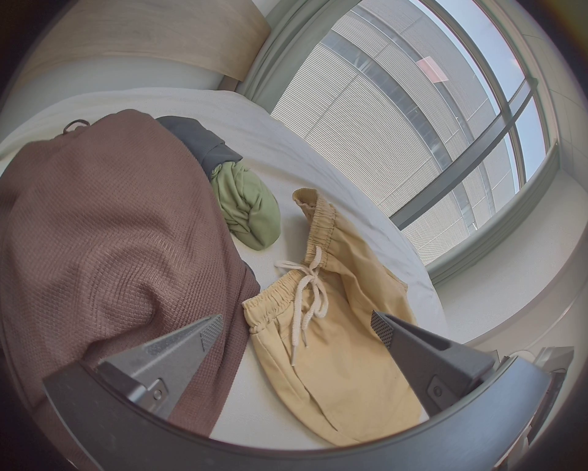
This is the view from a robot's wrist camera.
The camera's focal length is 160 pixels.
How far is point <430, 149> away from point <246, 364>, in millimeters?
1375 millimetres.

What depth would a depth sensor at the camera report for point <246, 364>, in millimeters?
115 millimetres.

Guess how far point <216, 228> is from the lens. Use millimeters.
153 millimetres.

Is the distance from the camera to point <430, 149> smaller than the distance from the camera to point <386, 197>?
Yes.

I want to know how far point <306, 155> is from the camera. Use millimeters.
640 millimetres.

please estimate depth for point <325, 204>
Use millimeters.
216 millimetres.

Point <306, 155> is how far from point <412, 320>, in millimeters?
667 millimetres.

